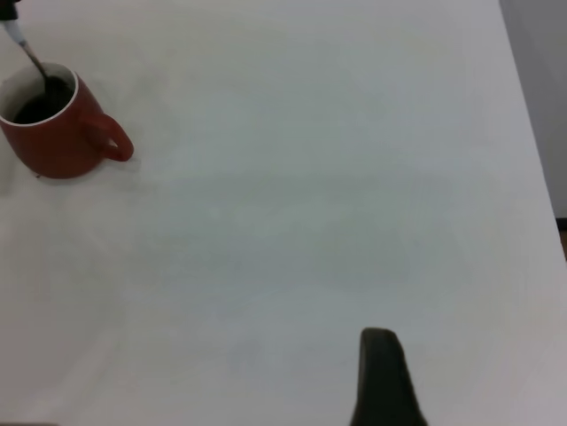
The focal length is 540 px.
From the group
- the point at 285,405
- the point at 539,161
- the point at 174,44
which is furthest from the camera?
the point at 174,44

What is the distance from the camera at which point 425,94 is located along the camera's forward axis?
1.984 ft

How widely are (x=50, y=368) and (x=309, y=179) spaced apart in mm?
294

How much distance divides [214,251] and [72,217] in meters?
0.144

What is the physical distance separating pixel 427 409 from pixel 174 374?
0.211 m

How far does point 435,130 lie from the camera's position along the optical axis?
22.87 inches

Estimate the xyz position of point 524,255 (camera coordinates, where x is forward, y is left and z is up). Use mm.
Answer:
(513, -231, -35)

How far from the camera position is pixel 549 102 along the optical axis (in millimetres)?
926

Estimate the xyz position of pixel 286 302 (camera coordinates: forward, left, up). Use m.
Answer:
(0.488, -0.007, -0.077)

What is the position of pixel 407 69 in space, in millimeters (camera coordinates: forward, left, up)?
(622, -148, 170)

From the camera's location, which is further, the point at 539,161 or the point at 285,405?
the point at 539,161

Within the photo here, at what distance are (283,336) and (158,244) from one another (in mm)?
148

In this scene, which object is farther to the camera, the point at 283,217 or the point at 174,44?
the point at 174,44

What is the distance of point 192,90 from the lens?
0.605m

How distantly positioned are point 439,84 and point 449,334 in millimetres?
288

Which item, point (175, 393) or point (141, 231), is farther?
point (141, 231)

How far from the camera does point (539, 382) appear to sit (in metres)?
0.457

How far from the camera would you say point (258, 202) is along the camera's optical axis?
53.7 cm

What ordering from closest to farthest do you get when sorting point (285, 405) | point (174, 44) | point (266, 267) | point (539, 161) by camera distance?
point (285, 405), point (266, 267), point (539, 161), point (174, 44)

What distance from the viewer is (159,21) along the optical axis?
0.654 meters

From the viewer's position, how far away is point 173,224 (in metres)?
0.524

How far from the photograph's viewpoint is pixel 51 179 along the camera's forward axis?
54.7 centimetres

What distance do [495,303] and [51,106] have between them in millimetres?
469
